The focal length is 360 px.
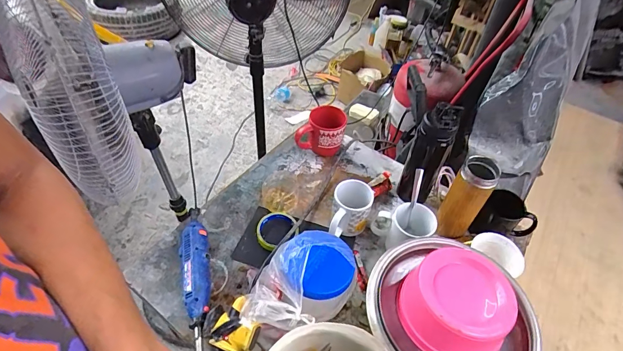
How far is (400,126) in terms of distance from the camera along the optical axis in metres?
1.691

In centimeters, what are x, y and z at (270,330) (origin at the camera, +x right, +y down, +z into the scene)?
(-7.1, 27.1, 62.5)

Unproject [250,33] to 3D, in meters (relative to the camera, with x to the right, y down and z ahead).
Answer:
(-0.186, -0.435, 1.099)

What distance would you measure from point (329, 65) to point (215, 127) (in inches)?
41.69

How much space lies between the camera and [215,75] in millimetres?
2560

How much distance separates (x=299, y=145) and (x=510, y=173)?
0.584 meters

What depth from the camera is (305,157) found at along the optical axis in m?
0.914

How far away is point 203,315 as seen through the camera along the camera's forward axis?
0.605m

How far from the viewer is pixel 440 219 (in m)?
0.737

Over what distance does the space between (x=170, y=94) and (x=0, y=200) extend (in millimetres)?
498

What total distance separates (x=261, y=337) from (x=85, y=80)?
0.561m

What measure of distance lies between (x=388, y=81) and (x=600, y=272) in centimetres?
138.9

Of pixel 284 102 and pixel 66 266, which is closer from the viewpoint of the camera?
pixel 66 266

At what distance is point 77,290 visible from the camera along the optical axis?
1.013ft

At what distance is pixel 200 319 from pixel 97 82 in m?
0.462

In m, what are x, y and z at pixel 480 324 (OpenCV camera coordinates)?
(0.225, 0.197, 0.476)

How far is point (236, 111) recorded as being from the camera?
2316 millimetres

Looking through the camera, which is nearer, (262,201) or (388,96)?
(262,201)

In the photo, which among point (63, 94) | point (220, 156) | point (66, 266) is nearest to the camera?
point (66, 266)

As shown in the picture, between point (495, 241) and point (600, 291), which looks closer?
point (495, 241)

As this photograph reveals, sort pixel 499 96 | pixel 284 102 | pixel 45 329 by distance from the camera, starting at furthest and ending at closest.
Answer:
pixel 284 102, pixel 499 96, pixel 45 329

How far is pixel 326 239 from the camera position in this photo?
603 mm

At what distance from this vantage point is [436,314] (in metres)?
0.494
